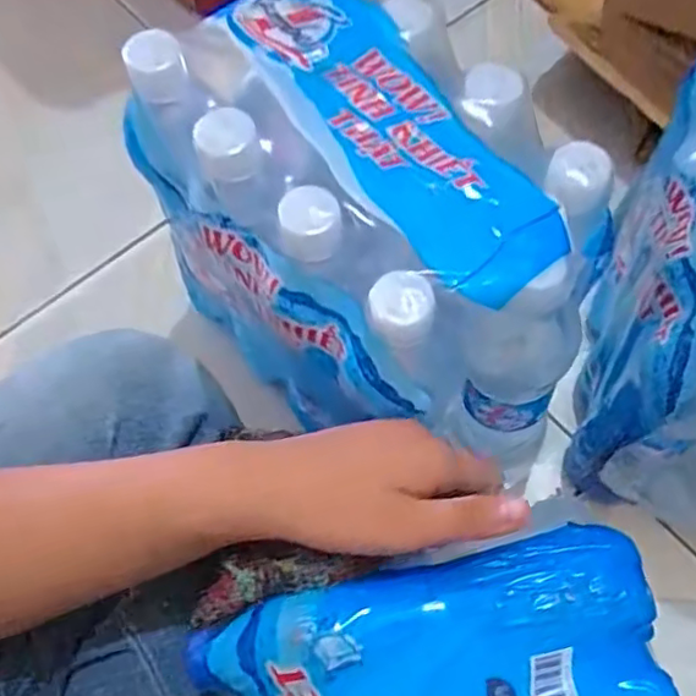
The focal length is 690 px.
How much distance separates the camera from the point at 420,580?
12.53 inches

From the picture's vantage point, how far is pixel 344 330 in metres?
0.365

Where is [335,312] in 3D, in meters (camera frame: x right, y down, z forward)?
(-0.005, -0.014, 0.357)

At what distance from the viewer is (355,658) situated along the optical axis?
0.296 metres

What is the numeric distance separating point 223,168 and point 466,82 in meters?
0.130

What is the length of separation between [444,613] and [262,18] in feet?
1.042

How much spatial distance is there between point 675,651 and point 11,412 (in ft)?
1.500

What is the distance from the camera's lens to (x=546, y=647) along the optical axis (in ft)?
0.949

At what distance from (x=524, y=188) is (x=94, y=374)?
265 mm

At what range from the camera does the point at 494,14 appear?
730 millimetres

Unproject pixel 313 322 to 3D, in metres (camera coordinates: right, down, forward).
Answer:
(-0.017, -0.010, 0.371)

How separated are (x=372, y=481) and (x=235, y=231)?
6.23 inches

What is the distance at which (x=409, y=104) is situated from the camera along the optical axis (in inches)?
14.68

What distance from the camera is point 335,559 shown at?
1.024 ft

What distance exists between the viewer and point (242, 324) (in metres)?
0.478

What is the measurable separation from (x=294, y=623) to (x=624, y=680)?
6.00 inches

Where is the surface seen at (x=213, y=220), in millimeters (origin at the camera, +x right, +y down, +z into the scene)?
(-71, -63, 396)

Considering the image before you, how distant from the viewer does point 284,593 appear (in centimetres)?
31.1
